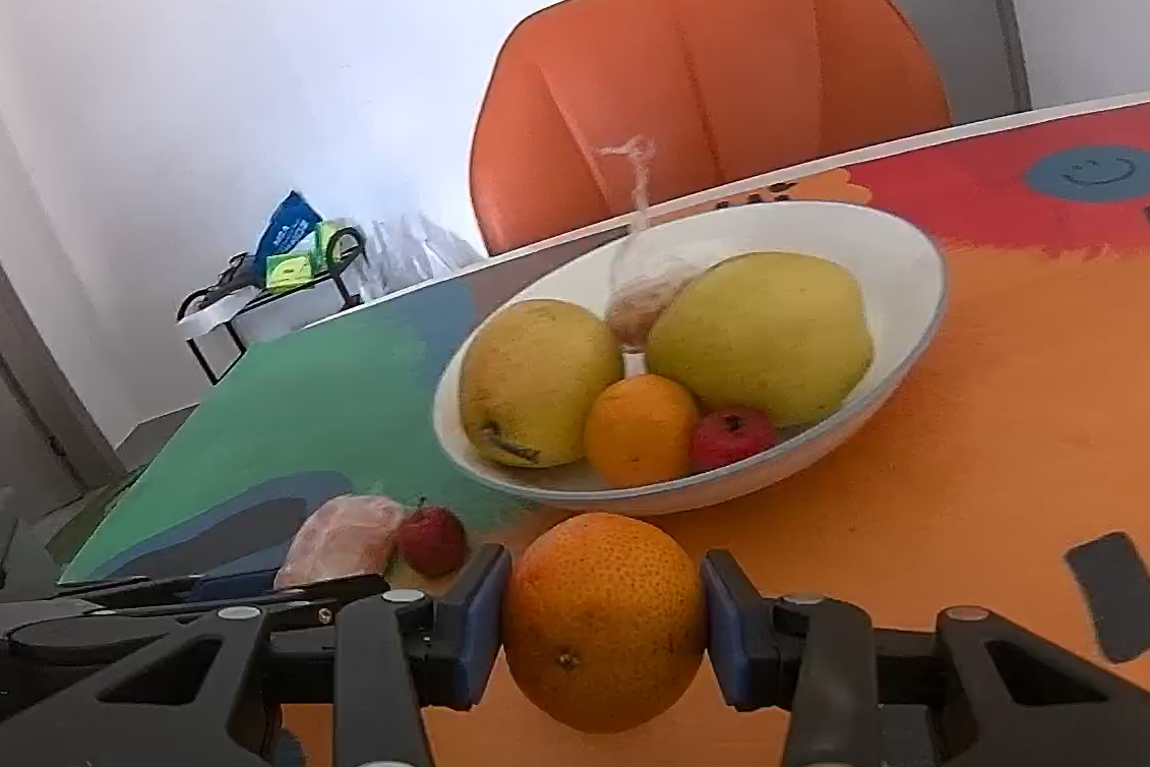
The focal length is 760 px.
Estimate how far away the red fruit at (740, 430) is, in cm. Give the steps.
Physical size ≈ 2.7 cm
Edge pixels: (690, 449), (770, 420)
Size in pixels = √((770 - 690)² + (449 - 420)²) = 85 px
Distance = focal length × physical size / size in pixels = 760 × 2.7 / 85 = 24.1 cm
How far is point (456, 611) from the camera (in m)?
0.10
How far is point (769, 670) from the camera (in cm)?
9.3
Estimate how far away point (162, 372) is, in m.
2.46
